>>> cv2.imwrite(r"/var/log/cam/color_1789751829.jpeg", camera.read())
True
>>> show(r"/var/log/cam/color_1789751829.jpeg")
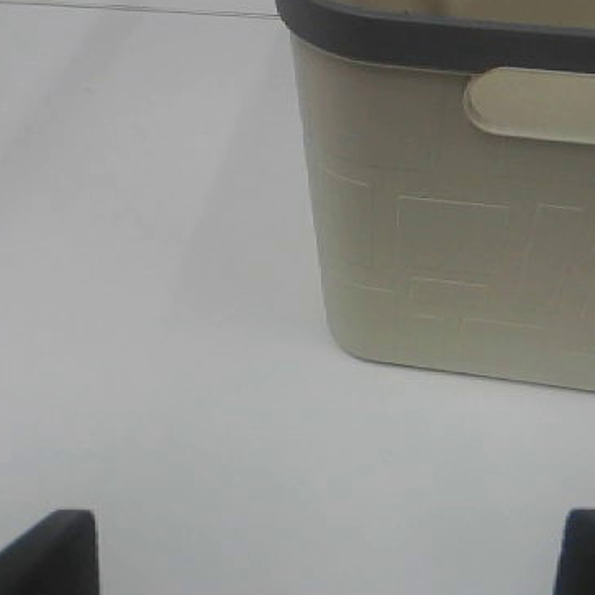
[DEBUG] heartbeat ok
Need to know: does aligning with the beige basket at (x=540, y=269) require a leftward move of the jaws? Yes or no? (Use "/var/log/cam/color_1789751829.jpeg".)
No.

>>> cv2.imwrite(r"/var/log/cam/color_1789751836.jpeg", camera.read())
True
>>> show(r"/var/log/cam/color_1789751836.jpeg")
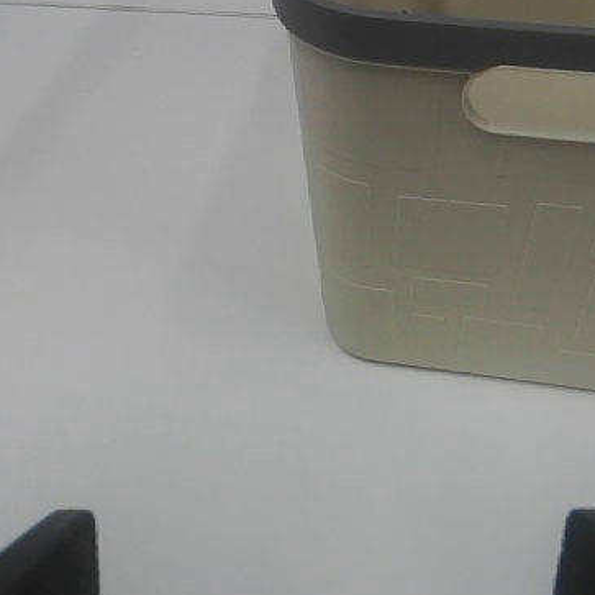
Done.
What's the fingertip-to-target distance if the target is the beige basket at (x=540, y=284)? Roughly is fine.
From the end effector fingertips to the beige basket at (x=540, y=284) it is 28 cm.

